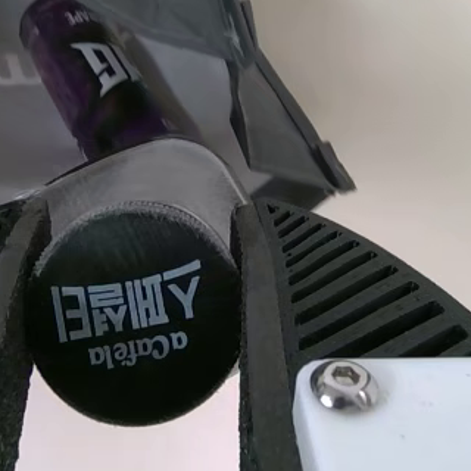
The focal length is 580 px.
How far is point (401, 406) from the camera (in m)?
0.061
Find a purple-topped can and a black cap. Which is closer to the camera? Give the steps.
Purple-topped can: pixel (102, 99), depth ≈ 33.1 cm
Black cap: pixel (134, 293), depth ≈ 9.8 cm
Comparison: 9.8 < 33.1
Closer to the camera: black cap
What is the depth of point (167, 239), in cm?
9.8
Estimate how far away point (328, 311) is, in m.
0.083
